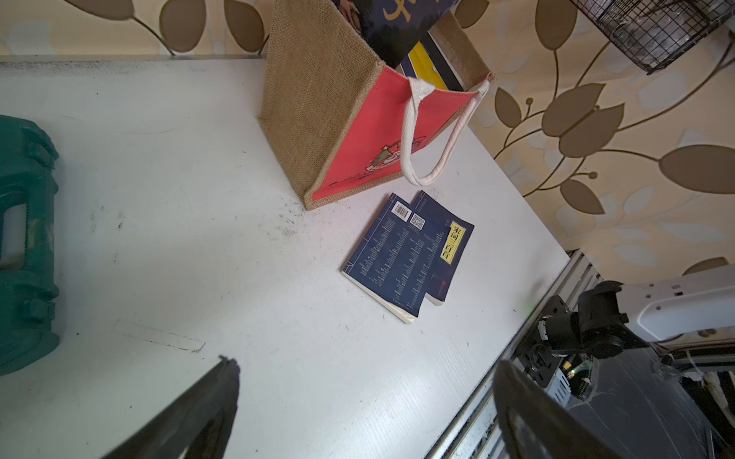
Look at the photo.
- The gripper should point straight at the bag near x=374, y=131. How far must it move in each in-plane direction in inches? Number only. Count right and up as positive.
= [0.4, 1.8]
- How far is it, along the gripper's heading, from the fingertips to the bag in inches? Number only.
= 11.0
